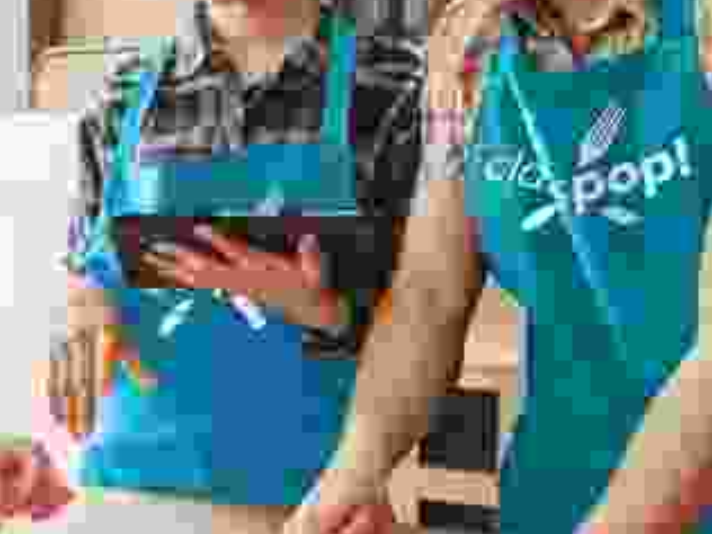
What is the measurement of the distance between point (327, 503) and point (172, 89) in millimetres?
873

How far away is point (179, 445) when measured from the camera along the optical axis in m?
2.05

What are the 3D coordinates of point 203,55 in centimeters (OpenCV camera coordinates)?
(-23, -32, 215)

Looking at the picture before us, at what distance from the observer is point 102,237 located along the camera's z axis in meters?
2.12

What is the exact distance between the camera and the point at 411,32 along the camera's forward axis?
4.21 meters

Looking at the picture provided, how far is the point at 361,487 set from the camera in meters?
1.54

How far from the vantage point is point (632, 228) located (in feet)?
5.33

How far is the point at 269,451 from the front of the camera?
204cm

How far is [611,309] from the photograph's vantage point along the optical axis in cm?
167

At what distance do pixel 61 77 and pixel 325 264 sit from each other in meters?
2.89

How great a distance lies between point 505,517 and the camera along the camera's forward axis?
182cm

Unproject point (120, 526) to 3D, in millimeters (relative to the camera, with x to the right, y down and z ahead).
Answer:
(-279, 308, 1677)

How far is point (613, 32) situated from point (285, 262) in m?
0.51

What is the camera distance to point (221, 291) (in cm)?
188

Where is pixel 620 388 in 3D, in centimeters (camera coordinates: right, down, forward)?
(31, 14, 173)

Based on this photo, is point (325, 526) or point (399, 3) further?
point (399, 3)

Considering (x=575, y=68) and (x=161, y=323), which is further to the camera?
(x=161, y=323)

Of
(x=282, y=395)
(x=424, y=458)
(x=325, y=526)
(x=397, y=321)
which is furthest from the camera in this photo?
(x=424, y=458)

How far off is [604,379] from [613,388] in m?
0.01

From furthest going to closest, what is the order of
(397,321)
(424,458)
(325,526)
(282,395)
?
(424,458), (282,395), (397,321), (325,526)

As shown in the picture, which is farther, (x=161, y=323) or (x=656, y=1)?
(x=161, y=323)

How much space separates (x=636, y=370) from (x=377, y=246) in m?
0.38

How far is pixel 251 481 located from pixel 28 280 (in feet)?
7.29
